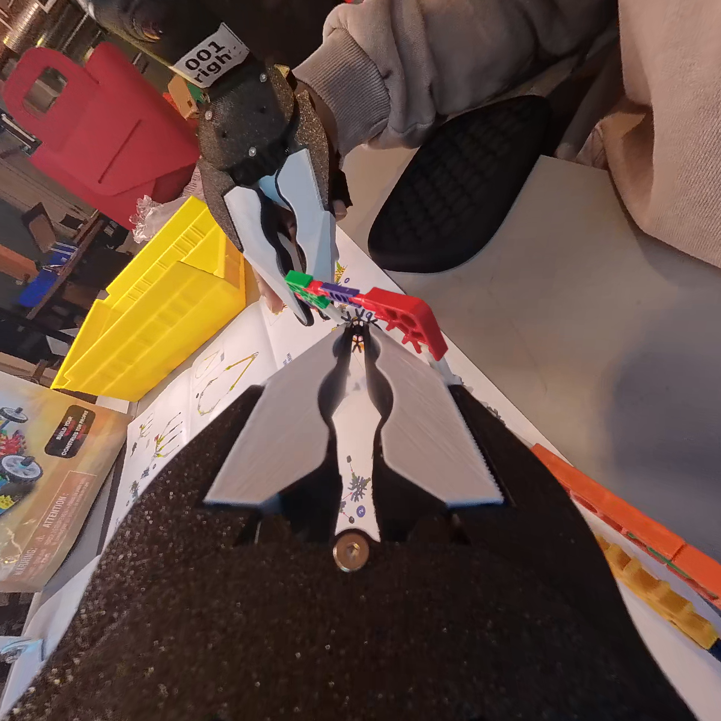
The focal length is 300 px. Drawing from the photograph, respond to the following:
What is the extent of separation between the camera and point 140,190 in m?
0.79

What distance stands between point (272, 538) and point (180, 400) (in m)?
0.41

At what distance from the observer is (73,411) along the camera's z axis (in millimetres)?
418

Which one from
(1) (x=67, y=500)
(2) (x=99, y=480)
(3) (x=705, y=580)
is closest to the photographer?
(3) (x=705, y=580)

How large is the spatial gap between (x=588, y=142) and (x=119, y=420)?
638mm

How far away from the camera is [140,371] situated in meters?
0.45

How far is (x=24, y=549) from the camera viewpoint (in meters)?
0.36

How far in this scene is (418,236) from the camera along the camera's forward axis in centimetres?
25.5

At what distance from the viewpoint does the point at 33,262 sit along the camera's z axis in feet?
9.48

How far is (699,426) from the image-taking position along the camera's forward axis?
0.13m

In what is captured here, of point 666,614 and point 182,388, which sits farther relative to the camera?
point 182,388

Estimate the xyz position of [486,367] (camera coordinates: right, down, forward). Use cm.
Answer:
(7.9, 0.4, 18.9)

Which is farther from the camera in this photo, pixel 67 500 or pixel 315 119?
pixel 67 500

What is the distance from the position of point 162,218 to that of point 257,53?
0.45 m

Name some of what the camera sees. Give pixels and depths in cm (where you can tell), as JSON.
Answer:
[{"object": "yellow bin", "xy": [156, 312], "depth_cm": 38.4}, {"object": "red bag", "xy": [101, 128], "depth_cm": 70.5}, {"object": "printed cardboard box", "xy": [47, 487], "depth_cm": 37.9}, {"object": "dark chair seat", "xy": [456, 187], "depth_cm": 25.3}, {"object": "beige sleeve", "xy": [390, 66], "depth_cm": 24.1}, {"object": "small black spiked connector", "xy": [358, 318]}]

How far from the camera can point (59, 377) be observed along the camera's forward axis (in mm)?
427

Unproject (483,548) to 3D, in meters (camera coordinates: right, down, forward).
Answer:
(0.023, 0.035, 0.056)

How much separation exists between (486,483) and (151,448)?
44.5cm
